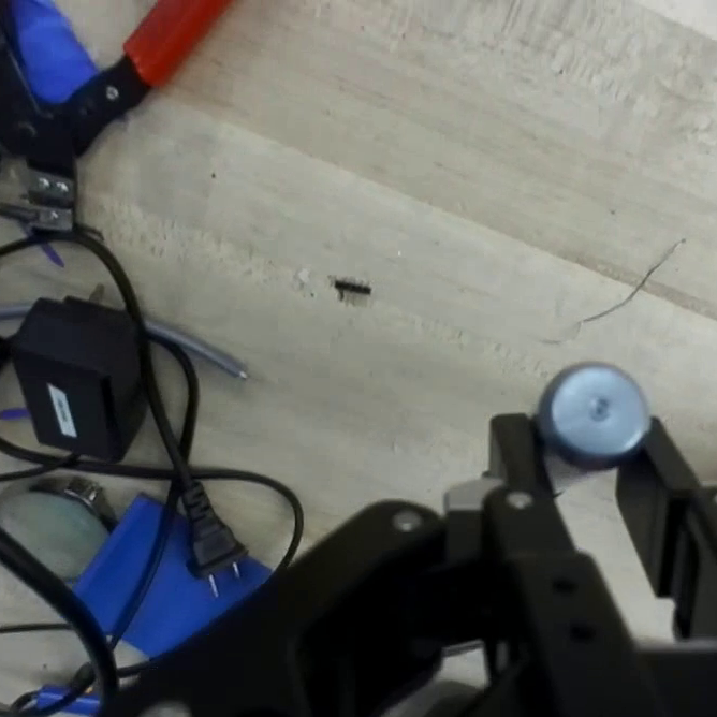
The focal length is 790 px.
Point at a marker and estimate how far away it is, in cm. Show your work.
Pixel: (596, 416)
Edges: (541, 438), (644, 396)
Span in the image = √((644 − 541)² + (438 − 396)²) = 111 px
Physical span ≈ 2.2 cm
Depth = focal length × physical span / span in the image = 790 × 2.2 / 111 = 15.7 cm
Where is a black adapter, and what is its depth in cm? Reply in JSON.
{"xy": [82, 375], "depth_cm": 29.7}
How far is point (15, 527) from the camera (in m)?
0.398
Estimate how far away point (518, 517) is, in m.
0.123
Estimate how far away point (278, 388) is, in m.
0.354
